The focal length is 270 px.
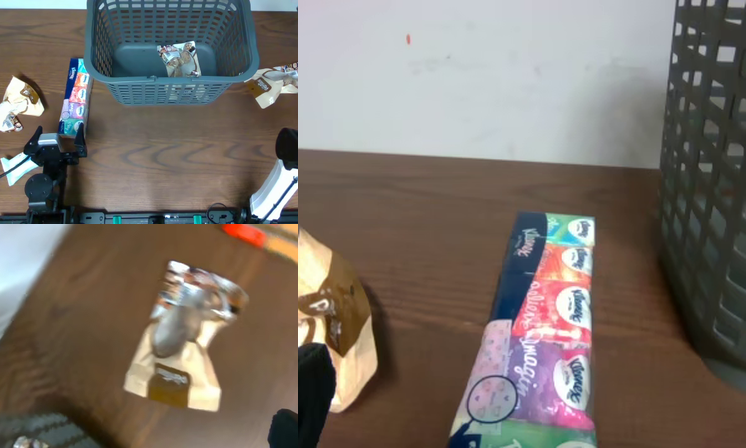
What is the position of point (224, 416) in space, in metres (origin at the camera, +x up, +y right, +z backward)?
(-0.128, 0.118, -0.431)

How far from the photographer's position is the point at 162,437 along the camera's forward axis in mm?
446

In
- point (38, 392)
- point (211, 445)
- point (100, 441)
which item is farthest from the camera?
point (38, 392)

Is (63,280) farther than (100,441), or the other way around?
(63,280)

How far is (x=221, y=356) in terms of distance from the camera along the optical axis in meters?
0.442

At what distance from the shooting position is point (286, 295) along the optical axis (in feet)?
1.417

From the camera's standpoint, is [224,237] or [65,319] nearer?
[224,237]

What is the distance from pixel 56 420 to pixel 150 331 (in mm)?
226

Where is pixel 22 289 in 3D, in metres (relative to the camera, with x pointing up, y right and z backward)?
(0.093, -0.253, -0.517)

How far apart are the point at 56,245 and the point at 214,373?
39.1 cm

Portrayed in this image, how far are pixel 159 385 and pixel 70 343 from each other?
191 mm

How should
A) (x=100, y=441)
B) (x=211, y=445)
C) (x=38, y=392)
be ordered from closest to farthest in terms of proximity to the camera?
(x=211, y=445), (x=100, y=441), (x=38, y=392)

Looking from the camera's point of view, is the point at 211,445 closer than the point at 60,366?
Yes

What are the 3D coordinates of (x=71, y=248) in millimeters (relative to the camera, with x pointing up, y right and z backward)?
(174, -155, -522)

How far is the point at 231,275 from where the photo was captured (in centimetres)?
45.3

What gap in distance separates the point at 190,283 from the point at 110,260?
0.159 meters

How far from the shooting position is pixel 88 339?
19.37 inches

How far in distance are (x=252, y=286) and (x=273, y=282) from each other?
0.032 meters

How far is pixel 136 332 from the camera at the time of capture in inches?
18.69

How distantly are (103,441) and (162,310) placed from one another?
0.251 meters

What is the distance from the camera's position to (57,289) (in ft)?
1.697

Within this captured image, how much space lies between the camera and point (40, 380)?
0.503m

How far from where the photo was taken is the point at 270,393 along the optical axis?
1.383 ft
